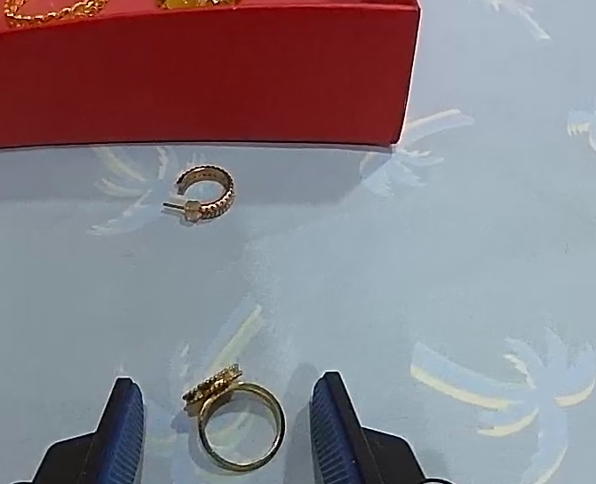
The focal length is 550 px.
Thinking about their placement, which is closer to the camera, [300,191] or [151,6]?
[300,191]

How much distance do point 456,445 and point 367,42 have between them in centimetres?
10.4

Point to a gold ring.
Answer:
(237, 423)

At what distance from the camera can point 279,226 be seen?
156mm

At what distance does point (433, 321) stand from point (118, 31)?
0.374 feet

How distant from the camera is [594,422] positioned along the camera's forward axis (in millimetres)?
121

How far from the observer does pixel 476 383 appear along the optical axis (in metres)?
0.129

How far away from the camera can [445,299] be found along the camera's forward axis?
14.2 centimetres

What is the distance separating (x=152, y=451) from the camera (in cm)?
11.8

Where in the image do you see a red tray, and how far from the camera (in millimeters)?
(100, 105), 160 millimeters

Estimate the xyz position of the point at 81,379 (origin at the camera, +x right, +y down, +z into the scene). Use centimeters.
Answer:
(-5.4, 3.5, 12.8)

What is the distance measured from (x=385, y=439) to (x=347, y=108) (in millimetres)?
100

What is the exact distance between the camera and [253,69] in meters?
0.149

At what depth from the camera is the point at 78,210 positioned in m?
0.160

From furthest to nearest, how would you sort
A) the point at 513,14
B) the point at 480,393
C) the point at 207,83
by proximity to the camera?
the point at 513,14, the point at 207,83, the point at 480,393

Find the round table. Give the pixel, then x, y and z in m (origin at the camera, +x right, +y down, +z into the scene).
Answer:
(536, 283), at (0.067, 0.011, 0.145)

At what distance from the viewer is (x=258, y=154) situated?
0.173m

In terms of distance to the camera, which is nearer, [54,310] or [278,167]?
[54,310]

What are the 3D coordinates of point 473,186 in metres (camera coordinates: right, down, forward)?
(0.055, -0.017, 0.166)
